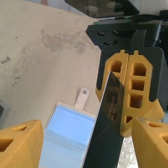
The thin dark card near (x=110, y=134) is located 3 centimeters from the end effector's fingertips.
